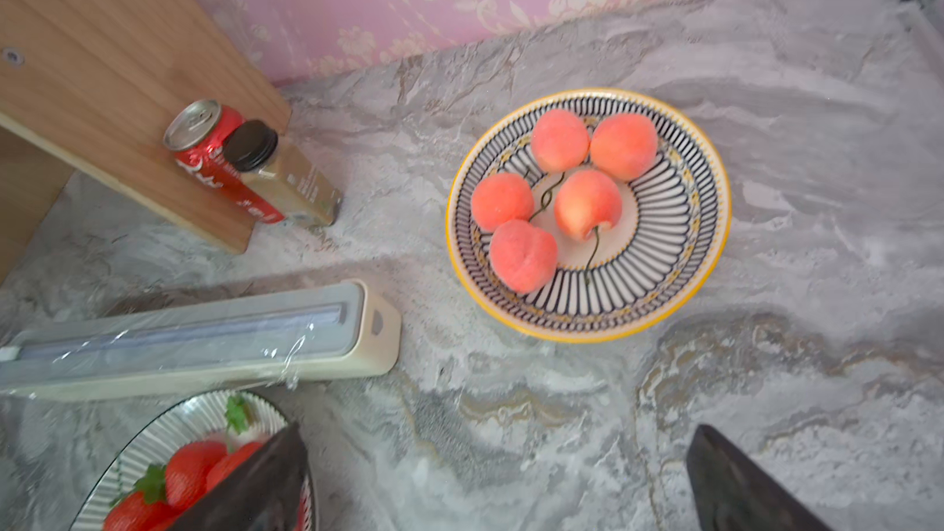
What's the spacing between the jaw tips and the plate seen at column 659, row 253?
23.5 centimeters.

What's the spacing between the jaw tips and the red can seen at column 197, row 132?
36.3 centimeters.

